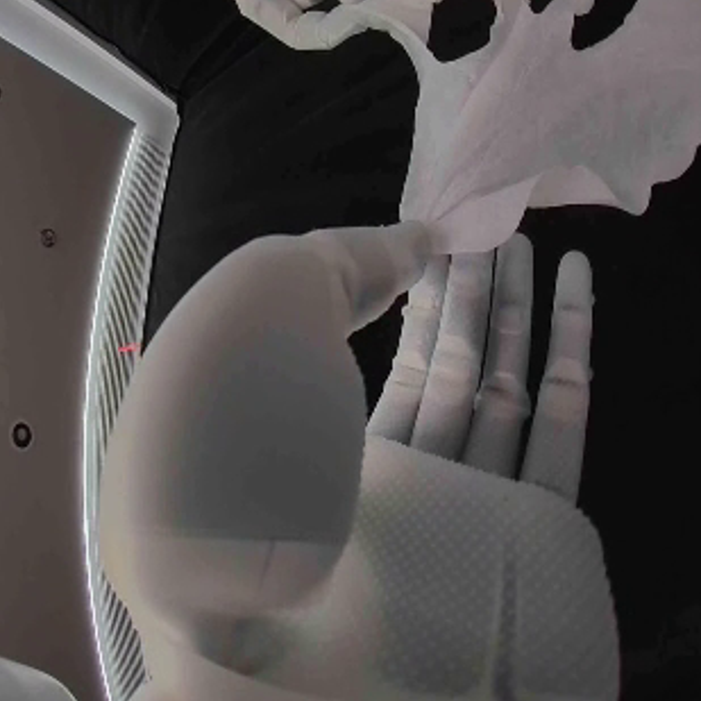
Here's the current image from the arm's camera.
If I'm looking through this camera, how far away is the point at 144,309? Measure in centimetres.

110.2 cm

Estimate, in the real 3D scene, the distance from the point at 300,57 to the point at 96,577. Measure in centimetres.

160.9 cm

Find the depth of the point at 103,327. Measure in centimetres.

96.7 cm

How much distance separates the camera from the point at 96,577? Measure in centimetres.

81.5 cm

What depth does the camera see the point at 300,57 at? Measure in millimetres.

756 mm

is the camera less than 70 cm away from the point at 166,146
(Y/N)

N

